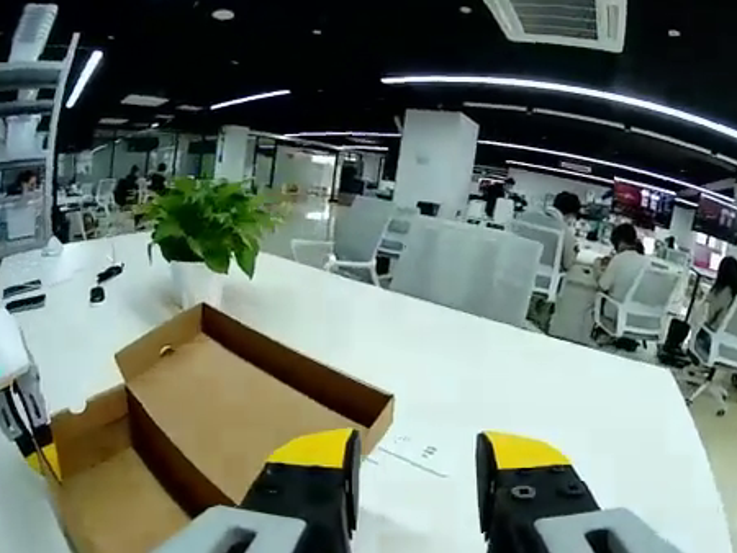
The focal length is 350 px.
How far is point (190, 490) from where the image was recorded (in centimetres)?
27.3

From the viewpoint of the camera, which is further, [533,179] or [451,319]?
[533,179]

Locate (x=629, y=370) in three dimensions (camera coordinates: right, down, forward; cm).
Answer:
(64.8, 24.1, 66.1)

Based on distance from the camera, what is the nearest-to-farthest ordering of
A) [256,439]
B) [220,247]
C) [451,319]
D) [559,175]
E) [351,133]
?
[256,439] < [220,247] < [451,319] < [559,175] < [351,133]

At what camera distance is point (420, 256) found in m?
1.122

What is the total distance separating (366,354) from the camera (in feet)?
2.278

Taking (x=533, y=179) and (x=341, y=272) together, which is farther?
(x=533, y=179)

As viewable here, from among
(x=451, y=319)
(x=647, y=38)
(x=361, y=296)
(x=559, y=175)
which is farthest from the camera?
(x=559, y=175)

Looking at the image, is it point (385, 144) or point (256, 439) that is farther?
point (385, 144)

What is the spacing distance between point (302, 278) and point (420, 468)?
0.835 metres

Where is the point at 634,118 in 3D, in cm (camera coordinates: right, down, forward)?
(339.7, -210.6, 314.3)

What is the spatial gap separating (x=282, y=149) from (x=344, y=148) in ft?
3.430

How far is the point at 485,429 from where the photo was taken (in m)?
0.477

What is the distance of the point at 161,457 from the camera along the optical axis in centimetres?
30.1

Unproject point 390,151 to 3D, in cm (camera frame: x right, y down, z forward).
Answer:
(31.2, -192.2, 504.9)

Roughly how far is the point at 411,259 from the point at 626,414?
2.634 ft

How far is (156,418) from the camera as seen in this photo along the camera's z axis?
0.967ft

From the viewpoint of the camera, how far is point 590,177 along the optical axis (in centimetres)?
420.2

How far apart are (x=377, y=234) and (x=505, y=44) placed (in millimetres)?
2222

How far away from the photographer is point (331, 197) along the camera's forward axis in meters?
5.364

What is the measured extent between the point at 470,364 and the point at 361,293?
0.466m

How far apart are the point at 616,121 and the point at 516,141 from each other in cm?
162.4

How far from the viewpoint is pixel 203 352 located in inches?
15.64
